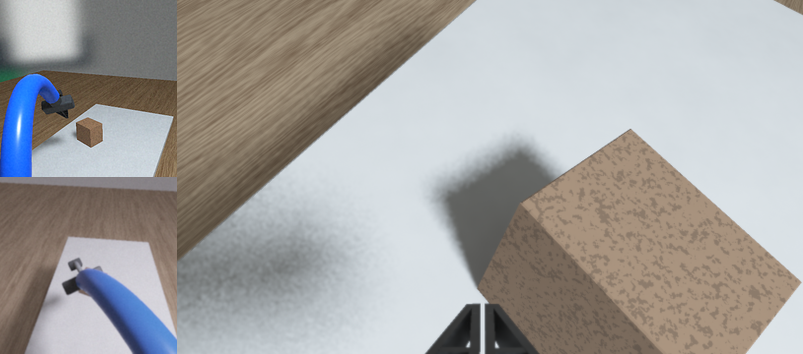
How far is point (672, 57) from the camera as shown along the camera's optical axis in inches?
18.75

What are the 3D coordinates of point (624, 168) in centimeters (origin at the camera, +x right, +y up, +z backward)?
(6.5, 0.4, -24.8)

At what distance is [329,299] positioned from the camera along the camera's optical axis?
27.9 cm

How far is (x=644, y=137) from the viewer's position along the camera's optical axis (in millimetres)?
407

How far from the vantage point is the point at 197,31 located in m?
1.418

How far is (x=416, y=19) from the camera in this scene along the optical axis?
1647mm

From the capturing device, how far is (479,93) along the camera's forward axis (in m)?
0.396

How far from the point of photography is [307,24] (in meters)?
1.525

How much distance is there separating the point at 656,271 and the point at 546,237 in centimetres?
4.9

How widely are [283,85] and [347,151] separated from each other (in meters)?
1.155

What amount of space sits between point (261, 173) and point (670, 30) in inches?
40.01

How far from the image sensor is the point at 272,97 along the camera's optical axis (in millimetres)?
1341

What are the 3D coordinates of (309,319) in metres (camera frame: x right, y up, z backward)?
(-0.097, -0.077, -0.270)

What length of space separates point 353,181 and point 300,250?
5.7cm

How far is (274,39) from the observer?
57.57 inches

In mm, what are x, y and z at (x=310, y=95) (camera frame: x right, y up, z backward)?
(-485, 219, -1373)

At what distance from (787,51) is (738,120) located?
13.9 centimetres
